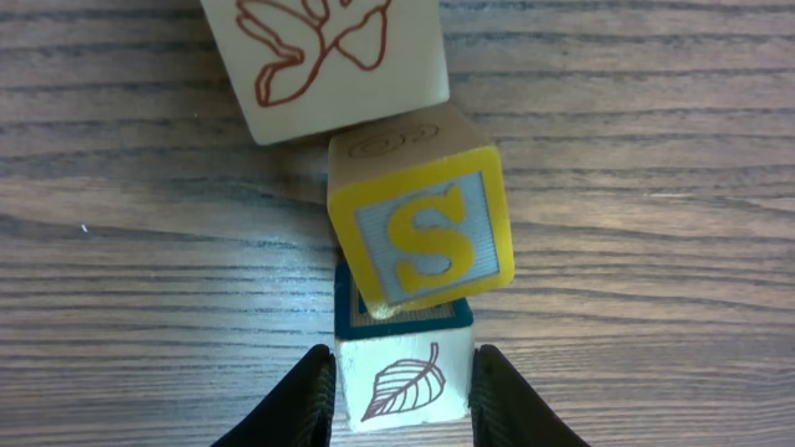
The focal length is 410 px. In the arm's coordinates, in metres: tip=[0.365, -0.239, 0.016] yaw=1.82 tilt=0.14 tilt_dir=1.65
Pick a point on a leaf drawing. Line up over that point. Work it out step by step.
Leaf drawing: pixel (410, 383)
Going straight down, the gripper lands at: (394, 367)
Offset right in the image ≈ 0.003 m
Offset up in the image ≈ 0.002 m
Image right, in the arm's axes = (cos(yaw), sin(yaw)) = (cos(1.82), sin(1.82)) = (-0.247, 0.969)
Image up, in the arm's axes = (-sin(yaw), cos(yaw)) = (-0.969, -0.247)
Move = offset right · image right + offset up · image up = 0.003 · (-0.247, 0.969) + 0.002 · (-0.969, -0.247) = (-0.003, 0.002) m
Goal = tip + move = (0.365, -0.239) + (-0.003, 0.002) = (0.362, -0.237) m
Length of the move = √((-0.003)² + 0.002²) = 0.004 m
Lined up to begin with (within 0.02 m)? 0.004 < 0.02, so yes
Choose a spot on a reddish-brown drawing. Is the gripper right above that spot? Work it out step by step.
Reddish-brown drawing: pixel (340, 25)
Going straight down, the gripper lands at: (394, 367)
Offset right in the image ≈ -0.008 m
Offset up in the image ≈ 0.073 m
Image right, in the arm's axes = (cos(yaw), sin(yaw)) = (cos(1.82), sin(1.82)) = (-0.247, 0.969)
Image up, in the arm's axes = (-sin(yaw), cos(yaw)) = (-0.969, -0.247)
Move = offset right · image right + offset up · image up = -0.008 · (-0.247, 0.969) + 0.073 · (-0.969, -0.247) = (-0.069, -0.026) m
Goal = tip + move = (0.365, -0.239) + (-0.069, -0.026) = (0.296, -0.265) m
Length of the move = √((-0.069)² + (-0.026)²) = 0.074 m
Lined up (within 0.02 m)? 0.074 ≥ 0.02, so no
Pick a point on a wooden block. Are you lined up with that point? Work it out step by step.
Wooden block: pixel (336, 62)
Going straight down, the gripper lands at: (394, 367)
Offset right in the image ≈ -0.009 m
Offset up in the image ≈ 0.068 m
Image right, in the arm's axes = (cos(yaw), sin(yaw)) = (cos(1.82), sin(1.82)) = (-0.247, 0.969)
Image up, in the arm's axes = (-sin(yaw), cos(yaw)) = (-0.969, -0.247)
Move = offset right · image right + offset up · image up = -0.009 · (-0.247, 0.969) + 0.068 · (-0.969, -0.247) = (-0.064, -0.026) m
Goal = tip + move = (0.365, -0.239) + (-0.064, -0.026) = (0.301, -0.265) m
Length of the move = √((-0.064)² + (-0.026)²) = 0.069 m
Lined up (within 0.02 m)? 0.069 ≥ 0.02, so no
